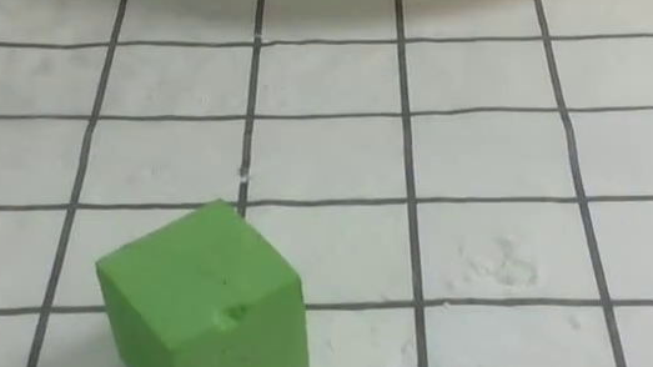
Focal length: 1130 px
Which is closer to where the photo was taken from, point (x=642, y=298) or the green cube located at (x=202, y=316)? The green cube located at (x=202, y=316) is nearer.
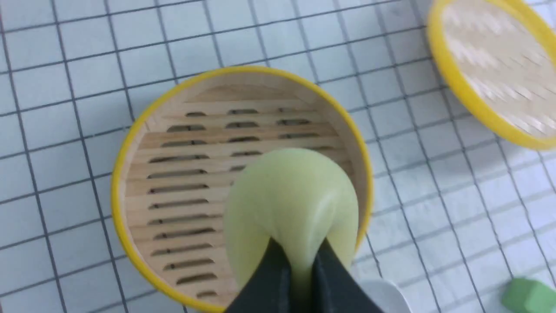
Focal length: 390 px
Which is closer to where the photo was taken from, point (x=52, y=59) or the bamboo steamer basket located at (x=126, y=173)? The bamboo steamer basket located at (x=126, y=173) is nearer.
